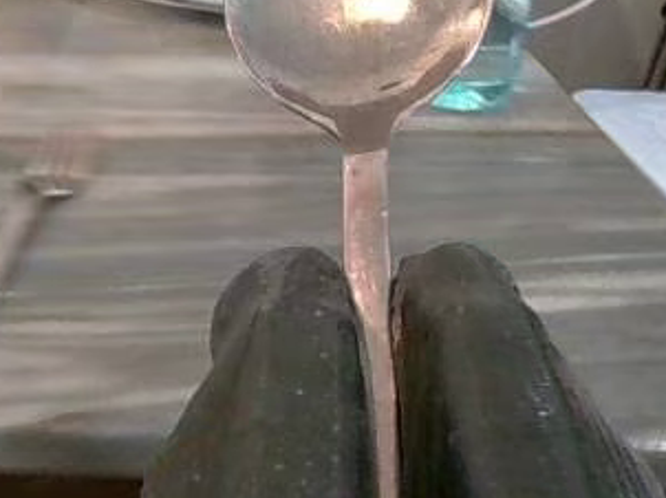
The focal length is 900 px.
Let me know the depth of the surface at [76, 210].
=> Approximately 33.0 cm.
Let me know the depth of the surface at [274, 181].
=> Approximately 36.7 cm.
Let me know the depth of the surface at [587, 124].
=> Approximately 46.5 cm.
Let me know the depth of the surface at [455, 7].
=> Approximately 12.2 cm.
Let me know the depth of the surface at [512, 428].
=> Approximately 6.5 cm.
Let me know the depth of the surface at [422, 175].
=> Approximately 38.8 cm.
